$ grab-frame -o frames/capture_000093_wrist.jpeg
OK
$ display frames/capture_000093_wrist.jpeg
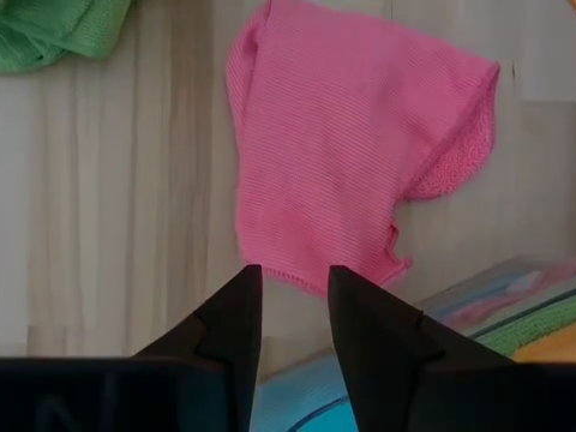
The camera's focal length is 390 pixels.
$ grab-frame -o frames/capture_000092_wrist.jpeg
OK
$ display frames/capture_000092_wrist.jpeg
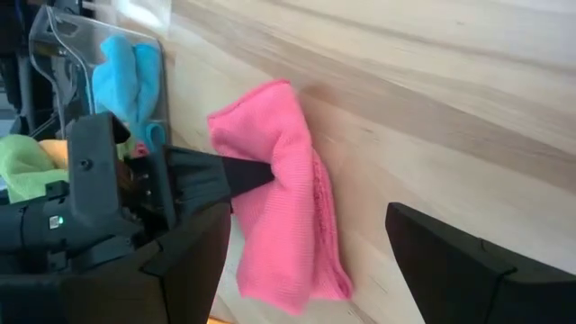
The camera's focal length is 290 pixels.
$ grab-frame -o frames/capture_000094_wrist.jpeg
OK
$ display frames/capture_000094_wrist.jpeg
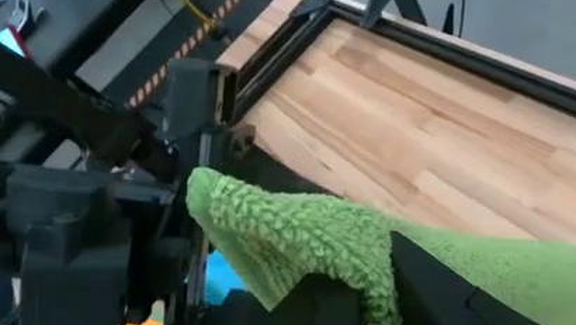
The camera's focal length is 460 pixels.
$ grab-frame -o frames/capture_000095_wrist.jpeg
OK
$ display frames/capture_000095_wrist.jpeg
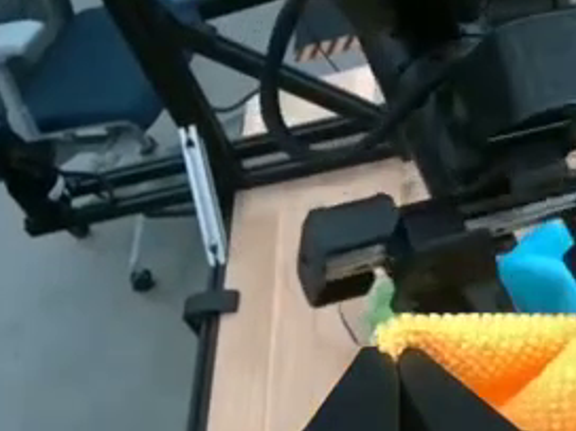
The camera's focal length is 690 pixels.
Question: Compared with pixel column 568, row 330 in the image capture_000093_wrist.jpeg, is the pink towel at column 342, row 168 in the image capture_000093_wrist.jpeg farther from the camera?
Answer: yes

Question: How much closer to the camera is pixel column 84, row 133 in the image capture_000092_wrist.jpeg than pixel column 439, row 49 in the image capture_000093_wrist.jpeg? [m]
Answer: 0.111

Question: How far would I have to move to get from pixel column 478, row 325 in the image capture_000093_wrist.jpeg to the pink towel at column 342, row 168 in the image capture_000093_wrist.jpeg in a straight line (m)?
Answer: 0.103

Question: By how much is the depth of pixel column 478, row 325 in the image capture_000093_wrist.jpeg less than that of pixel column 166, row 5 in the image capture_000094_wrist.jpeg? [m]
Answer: 2.860

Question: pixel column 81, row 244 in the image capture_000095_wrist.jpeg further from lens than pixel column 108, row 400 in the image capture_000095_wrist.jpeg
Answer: yes

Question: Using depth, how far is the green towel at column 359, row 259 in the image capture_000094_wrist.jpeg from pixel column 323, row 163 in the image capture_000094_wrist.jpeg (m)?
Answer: 0.522

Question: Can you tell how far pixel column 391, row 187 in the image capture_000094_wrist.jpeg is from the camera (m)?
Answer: 0.528

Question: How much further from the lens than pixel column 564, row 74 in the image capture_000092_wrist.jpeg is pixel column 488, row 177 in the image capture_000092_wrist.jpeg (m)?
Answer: 0.021

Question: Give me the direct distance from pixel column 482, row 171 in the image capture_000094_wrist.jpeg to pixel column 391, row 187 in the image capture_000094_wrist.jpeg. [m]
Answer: 0.105

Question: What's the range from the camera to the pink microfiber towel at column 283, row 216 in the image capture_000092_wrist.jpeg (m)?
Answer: 0.193

